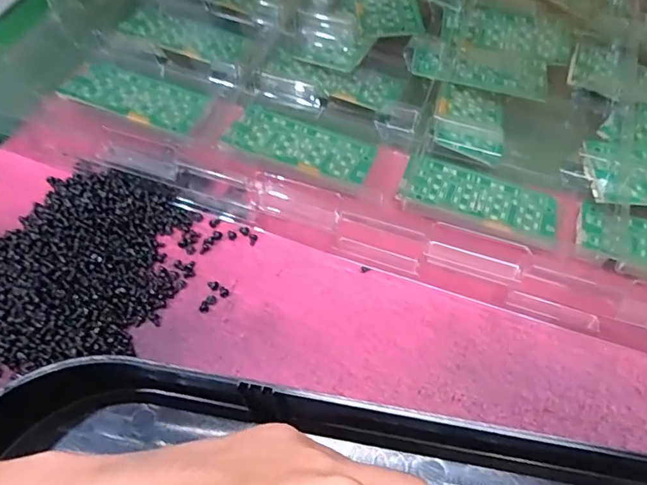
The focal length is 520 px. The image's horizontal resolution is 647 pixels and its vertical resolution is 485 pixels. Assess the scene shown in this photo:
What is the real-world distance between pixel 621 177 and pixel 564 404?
14.1 centimetres

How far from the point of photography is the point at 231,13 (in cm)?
39.1

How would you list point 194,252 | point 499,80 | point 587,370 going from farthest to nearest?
point 499,80 > point 194,252 > point 587,370

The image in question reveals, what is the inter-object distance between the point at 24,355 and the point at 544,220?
11.48 inches

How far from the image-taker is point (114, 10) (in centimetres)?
38.6

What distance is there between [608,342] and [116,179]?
297 mm

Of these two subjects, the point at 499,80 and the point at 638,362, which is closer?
the point at 638,362

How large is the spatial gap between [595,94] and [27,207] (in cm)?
37.7

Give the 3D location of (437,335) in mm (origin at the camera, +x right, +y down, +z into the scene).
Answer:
(61, 50, 275)

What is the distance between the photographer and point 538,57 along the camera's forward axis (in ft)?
1.224

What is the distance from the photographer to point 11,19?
42.0 centimetres

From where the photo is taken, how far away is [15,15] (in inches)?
16.64

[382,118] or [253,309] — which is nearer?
[253,309]

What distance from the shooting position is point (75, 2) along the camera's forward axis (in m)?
0.379

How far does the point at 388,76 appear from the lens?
0.377 metres

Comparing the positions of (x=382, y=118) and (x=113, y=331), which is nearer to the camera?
(x=113, y=331)

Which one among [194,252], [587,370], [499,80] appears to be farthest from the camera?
[499,80]

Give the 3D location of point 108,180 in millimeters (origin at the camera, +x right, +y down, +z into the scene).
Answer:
(-130, -37, 319)

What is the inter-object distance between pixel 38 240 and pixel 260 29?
8.46 inches

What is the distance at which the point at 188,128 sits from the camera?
330mm

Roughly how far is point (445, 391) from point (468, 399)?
0.039 feet

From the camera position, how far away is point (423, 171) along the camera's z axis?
319 mm

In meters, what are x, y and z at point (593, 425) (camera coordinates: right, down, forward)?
(0.133, 0.091, 0.251)
